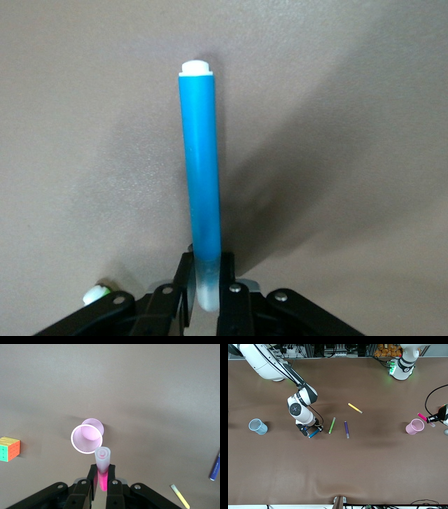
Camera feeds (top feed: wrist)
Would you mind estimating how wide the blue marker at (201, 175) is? 1.4 centimeters
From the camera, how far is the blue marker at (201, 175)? 12.2 centimeters
